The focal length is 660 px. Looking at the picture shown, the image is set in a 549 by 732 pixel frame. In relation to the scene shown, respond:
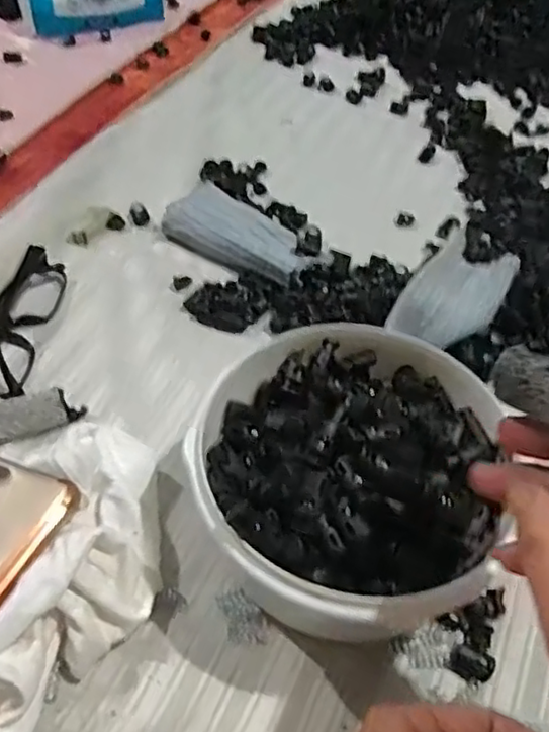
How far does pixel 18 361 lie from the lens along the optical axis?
429mm

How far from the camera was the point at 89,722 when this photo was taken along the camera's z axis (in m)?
0.302

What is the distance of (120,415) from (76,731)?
7.05 inches

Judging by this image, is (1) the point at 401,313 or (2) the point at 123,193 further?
(2) the point at 123,193

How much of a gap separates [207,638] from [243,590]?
3.0cm

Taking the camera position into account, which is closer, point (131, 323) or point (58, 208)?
point (131, 323)

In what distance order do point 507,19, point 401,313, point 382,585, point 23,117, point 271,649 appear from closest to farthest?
point 382,585, point 271,649, point 401,313, point 23,117, point 507,19

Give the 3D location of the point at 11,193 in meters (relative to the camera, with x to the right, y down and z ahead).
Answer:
(-0.234, -0.153, 0.582)

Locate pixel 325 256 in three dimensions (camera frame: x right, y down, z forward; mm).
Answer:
(37, -82, 498)

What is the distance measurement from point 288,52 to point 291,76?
55 millimetres

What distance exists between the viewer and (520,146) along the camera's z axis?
63.5cm

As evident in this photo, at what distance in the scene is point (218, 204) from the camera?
517mm

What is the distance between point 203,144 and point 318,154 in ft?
0.357

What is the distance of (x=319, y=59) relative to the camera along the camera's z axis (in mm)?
750

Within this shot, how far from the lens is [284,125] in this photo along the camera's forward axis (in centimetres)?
65.7

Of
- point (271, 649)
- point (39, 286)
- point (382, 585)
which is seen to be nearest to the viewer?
point (382, 585)

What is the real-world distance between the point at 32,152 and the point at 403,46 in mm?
427

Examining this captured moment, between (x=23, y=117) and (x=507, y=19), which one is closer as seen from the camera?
(x=23, y=117)

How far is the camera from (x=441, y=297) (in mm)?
439

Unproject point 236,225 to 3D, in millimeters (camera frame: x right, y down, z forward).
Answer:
(-30, -107, 506)

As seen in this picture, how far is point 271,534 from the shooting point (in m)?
0.292

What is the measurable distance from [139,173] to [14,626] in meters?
0.398

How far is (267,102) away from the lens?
0.685 m
